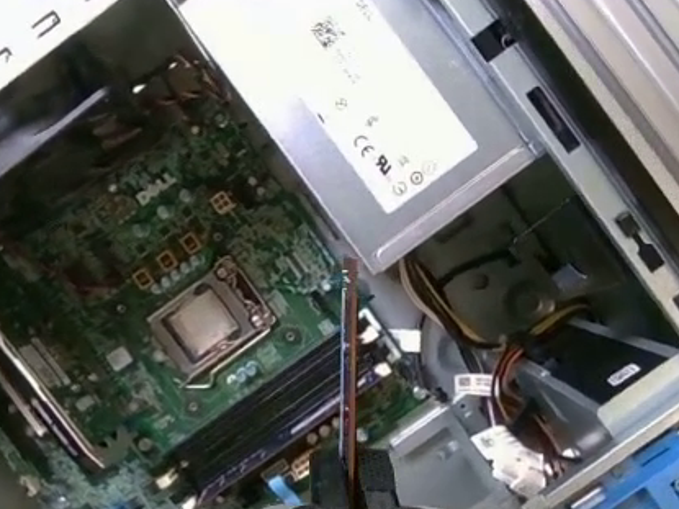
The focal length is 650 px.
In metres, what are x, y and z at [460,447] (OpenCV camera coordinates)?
(0.075, 0.121, 0.405)

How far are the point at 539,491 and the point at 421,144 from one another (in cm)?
14.1

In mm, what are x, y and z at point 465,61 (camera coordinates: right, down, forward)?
(47, -73, 249)

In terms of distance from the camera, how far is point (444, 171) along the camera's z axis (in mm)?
250

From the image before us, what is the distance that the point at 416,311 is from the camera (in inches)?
15.79

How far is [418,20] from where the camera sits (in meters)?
0.249

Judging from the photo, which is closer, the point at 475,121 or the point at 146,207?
the point at 475,121

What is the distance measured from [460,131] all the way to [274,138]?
7.1cm

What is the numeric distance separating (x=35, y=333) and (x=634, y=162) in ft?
0.990

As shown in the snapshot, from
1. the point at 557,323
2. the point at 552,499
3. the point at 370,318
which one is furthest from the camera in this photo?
the point at 370,318

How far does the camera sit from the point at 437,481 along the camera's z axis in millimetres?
411

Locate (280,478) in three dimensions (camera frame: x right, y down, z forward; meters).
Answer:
(-0.035, 0.132, 0.374)

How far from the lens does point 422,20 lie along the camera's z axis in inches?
9.80

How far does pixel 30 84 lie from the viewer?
24.2cm

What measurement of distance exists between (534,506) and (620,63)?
10.95 inches

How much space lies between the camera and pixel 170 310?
1.266ft

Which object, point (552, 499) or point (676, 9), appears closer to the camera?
point (552, 499)

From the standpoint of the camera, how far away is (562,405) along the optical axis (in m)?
0.312

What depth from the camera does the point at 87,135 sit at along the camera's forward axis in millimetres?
278

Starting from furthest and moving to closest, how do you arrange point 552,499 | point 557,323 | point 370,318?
1. point 370,318
2. point 557,323
3. point 552,499

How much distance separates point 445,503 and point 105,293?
0.252 meters

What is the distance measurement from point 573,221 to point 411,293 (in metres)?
0.149
